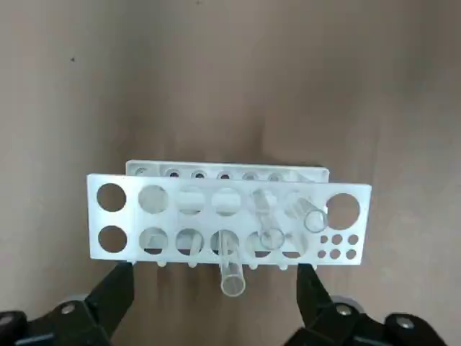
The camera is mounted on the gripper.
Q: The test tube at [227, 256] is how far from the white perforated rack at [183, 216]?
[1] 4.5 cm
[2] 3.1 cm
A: 1
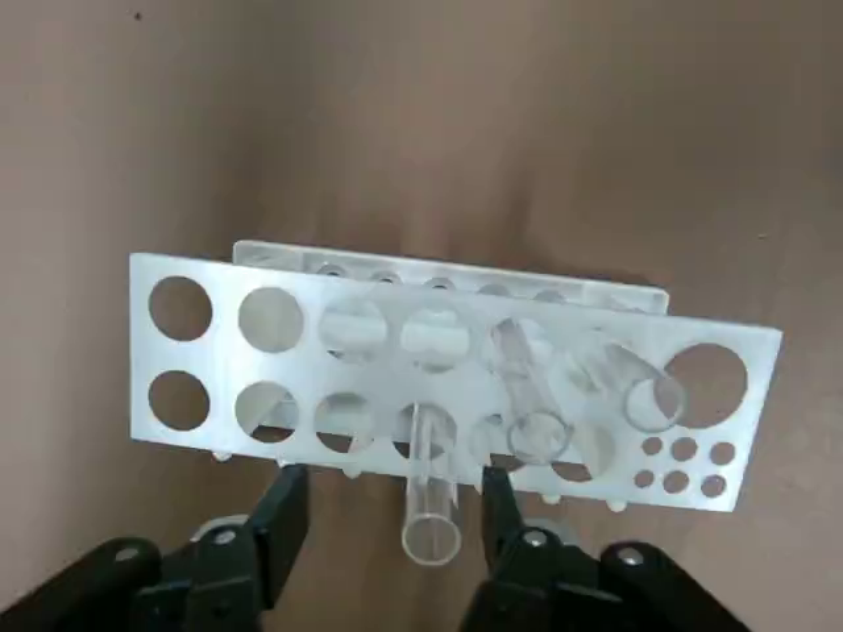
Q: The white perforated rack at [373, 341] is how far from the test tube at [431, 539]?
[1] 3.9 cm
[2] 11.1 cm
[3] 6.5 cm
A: 3
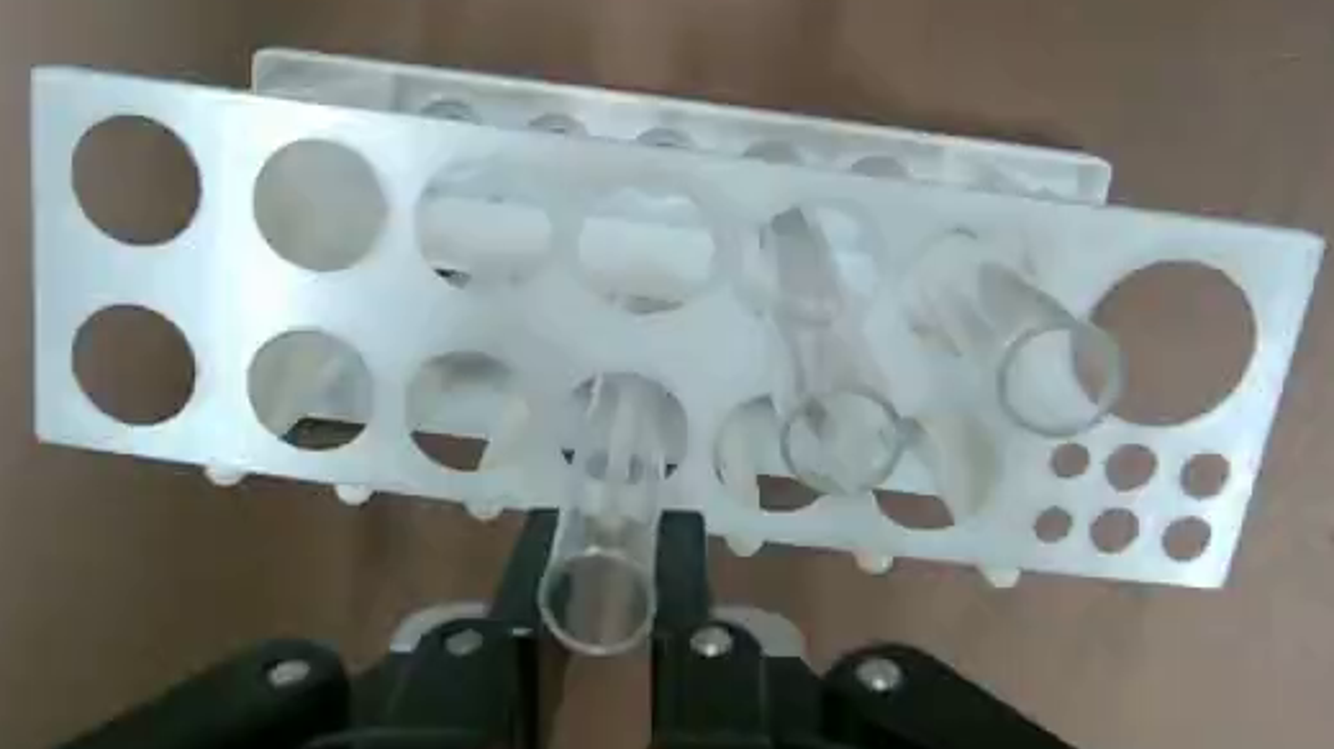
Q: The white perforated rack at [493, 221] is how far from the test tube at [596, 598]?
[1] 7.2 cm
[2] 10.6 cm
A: 1
